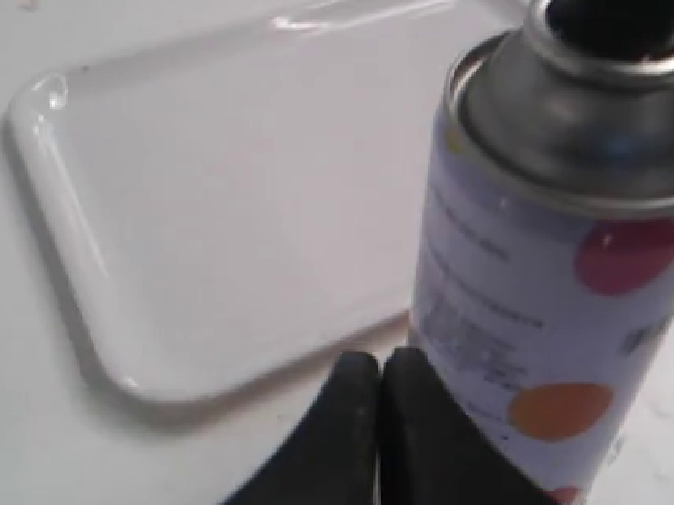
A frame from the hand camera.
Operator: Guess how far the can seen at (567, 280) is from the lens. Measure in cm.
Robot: Maybe 14.0 centimetres.
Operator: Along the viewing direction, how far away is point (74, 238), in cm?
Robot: I'd say 29.8 centimetres.
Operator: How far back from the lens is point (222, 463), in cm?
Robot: That's 23.9 centimetres.
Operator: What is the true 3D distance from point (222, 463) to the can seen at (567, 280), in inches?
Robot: I get 5.4 inches.
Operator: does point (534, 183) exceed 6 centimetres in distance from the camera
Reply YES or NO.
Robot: YES
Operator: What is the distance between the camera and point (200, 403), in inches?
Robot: That's 9.9 inches.
